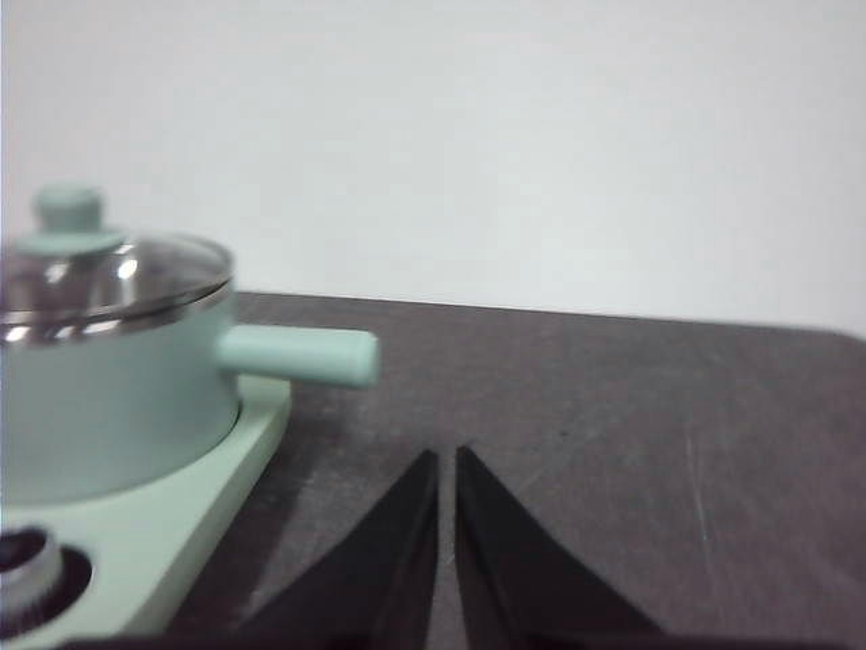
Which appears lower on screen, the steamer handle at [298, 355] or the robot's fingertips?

The robot's fingertips

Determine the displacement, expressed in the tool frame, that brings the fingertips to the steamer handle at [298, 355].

7.6cm to the left, 5.8cm down, 18.5cm forward

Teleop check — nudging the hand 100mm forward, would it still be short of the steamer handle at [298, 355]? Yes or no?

Yes

